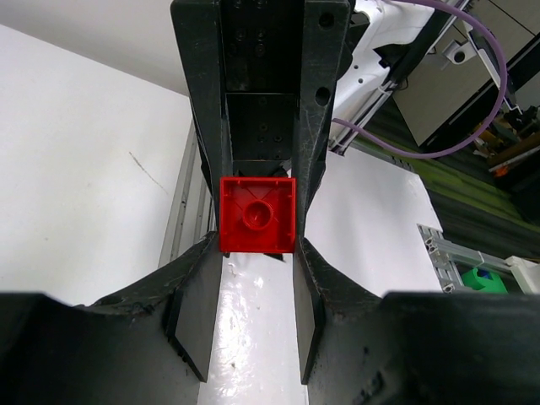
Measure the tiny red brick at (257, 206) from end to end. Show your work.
Physical size ≈ 3.2 cm
Opposite edges: (257, 177), (257, 251)
Size in the image = 251 - 177 = 74 px
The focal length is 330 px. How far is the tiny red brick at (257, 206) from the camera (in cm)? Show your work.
Distance from the camera = focal length · physical size / size in the image = 330 · 3.2 / 74 = 14.3 cm
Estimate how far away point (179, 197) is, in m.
0.534
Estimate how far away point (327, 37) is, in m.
0.154
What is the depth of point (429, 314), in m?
0.033
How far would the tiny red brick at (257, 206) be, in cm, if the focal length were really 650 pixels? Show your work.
Distance from the camera = focal length · physical size / size in the image = 650 · 3.2 / 74 = 28.1 cm
